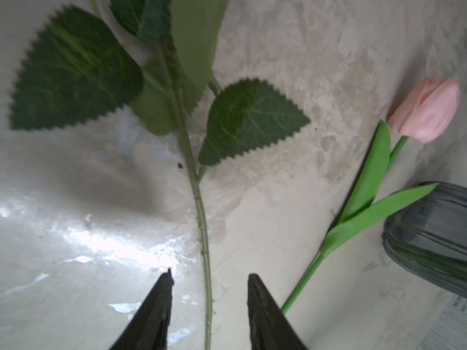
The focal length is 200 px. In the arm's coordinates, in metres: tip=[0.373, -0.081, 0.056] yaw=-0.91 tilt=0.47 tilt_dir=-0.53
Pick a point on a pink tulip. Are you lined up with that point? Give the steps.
Pink tulip: pixel (421, 119)
Spot straight below the gripper: (187, 241)
Gap right in the image ~ 0.173 m
Gap up in the image ~ 0.067 m
Image right, in the arm's axes = (cos(yaw), sin(yaw)) = (cos(-0.91), sin(-0.91)) = (0.614, -0.790)
Image up, in the arm's axes = (-sin(yaw), cos(yaw)) = (0.790, 0.614)
Move = gap right * image right + gap up * image up = 0.173 * (0.614, -0.790) + 0.067 * (0.790, 0.614) = (0.159, -0.096) m
Target = tip + move = (0.373, -0.081) + (0.159, -0.096) = (0.532, -0.177) m
Length of the move = sqrt(0.159**2 + (-0.096)**2) = 0.186 m
Lined up (within 0.02 m)? 0.186 >= 0.02, so no
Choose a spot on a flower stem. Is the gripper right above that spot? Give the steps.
Flower stem: pixel (177, 105)
Spot straight below the gripper: (187, 241)
Gap right in the image ~ -0.004 m
Gap up in the image ~ 0.076 m
Image right, in the arm's axes = (cos(yaw), sin(yaw)) = (cos(-0.91), sin(-0.91)) = (0.614, -0.790)
Image up, in the arm's axes = (-sin(yaw), cos(yaw)) = (0.790, 0.614)
Move = gap right * image right + gap up * image up = -0.004 * (0.614, -0.790) + 0.076 * (0.790, 0.614) = (0.058, 0.050) m
Target = tip + move = (0.373, -0.081) + (0.058, 0.050) = (0.431, -0.031) m
Length of the move = sqrt(0.058**2 + 0.050**2) = 0.077 m
Lined up (within 0.02 m)? 0.077 >= 0.02, so no
